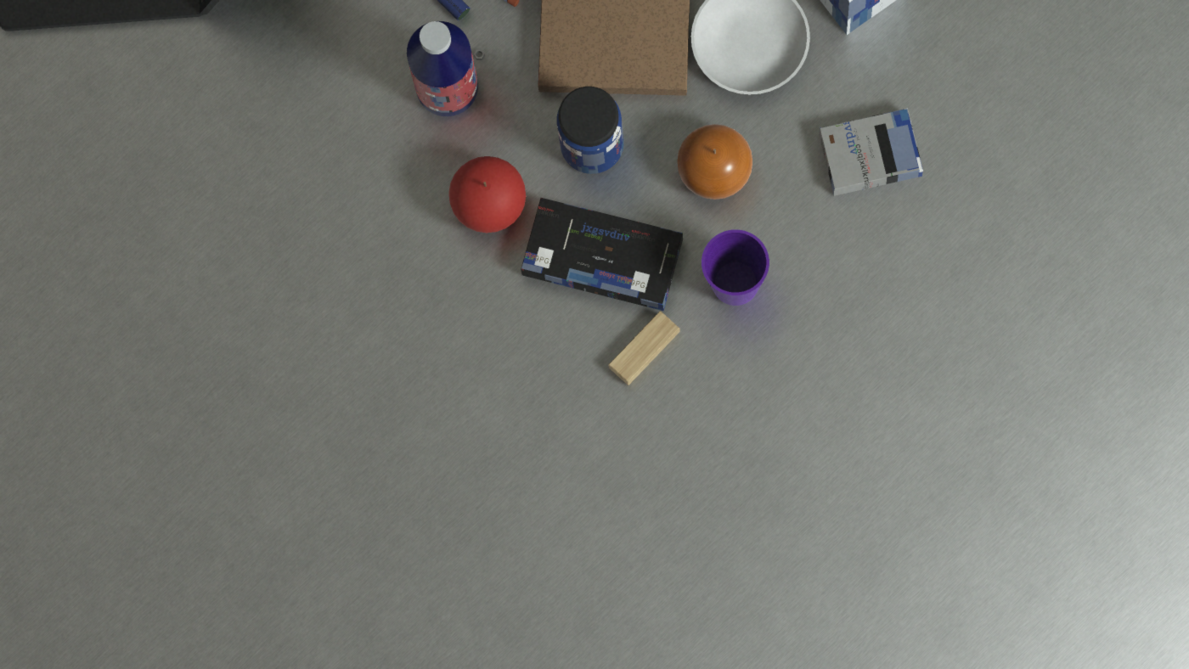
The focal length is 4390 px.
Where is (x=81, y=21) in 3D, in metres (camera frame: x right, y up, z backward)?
(-0.526, 0.320, -4.500)

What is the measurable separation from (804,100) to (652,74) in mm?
157

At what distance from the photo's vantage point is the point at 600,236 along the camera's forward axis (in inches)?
173.82

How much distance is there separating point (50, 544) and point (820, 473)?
2.536ft

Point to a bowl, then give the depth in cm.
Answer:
(750, 42), 447.9 cm

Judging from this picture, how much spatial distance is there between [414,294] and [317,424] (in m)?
0.165

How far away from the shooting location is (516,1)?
4.491 m

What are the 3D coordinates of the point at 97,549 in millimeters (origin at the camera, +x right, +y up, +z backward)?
(-497, -215, -4391)

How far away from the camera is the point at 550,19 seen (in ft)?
14.670

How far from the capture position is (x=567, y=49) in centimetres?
446.4

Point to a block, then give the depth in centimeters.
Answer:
[644,348], 439.9 centimeters

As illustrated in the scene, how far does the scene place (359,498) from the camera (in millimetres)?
4393

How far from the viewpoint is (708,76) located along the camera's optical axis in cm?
444.9

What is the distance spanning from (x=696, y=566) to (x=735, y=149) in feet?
1.372

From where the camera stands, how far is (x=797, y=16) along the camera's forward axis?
4468mm

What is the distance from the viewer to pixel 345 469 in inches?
173.23
